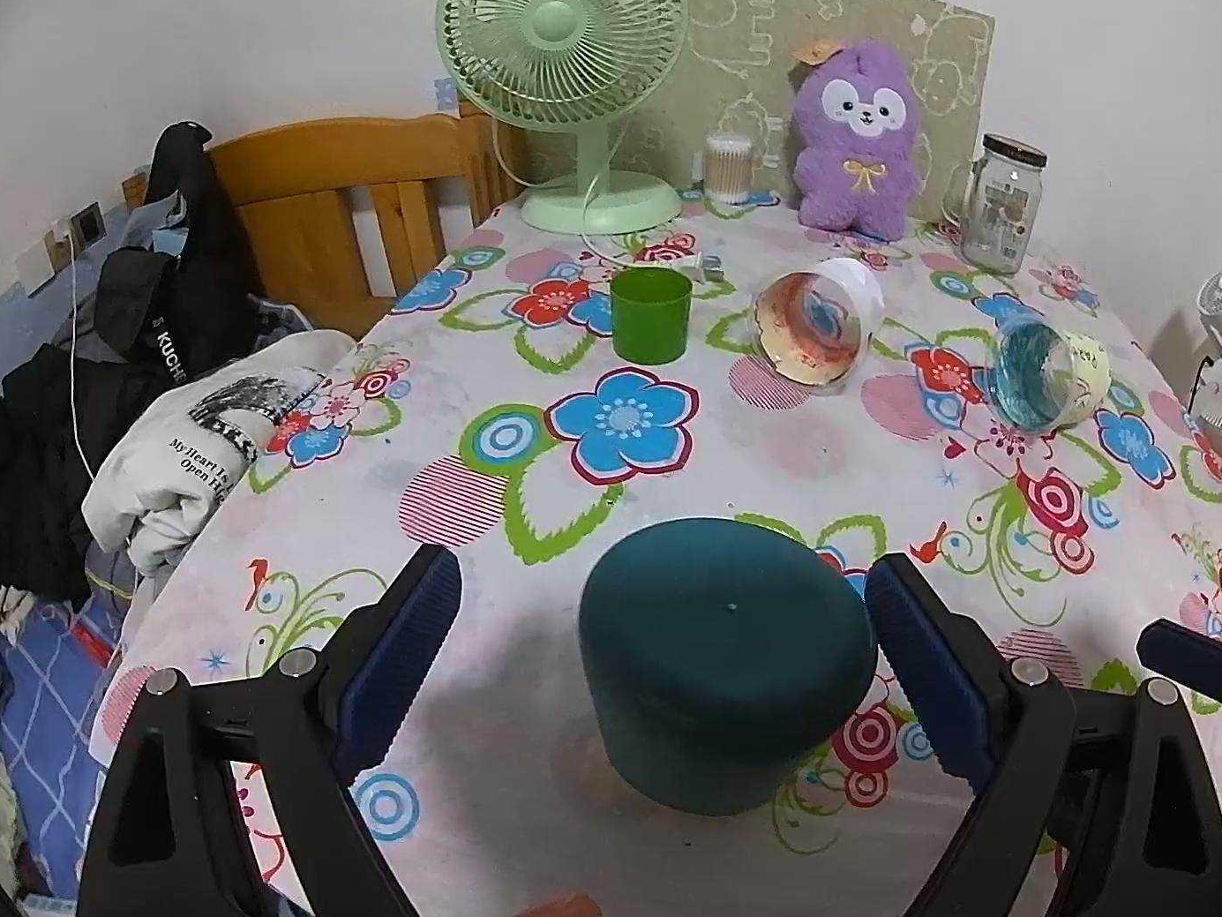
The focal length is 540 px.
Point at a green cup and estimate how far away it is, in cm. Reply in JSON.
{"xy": [648, 316], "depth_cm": 32.3}
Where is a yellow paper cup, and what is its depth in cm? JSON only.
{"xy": [1047, 371], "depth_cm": 29.5}
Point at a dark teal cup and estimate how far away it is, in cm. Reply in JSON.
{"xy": [725, 657], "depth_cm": 9.2}
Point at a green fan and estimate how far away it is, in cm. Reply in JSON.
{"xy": [565, 67], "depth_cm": 37.6}
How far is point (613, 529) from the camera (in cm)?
24.5
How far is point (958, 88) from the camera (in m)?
0.492
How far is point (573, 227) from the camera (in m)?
0.510
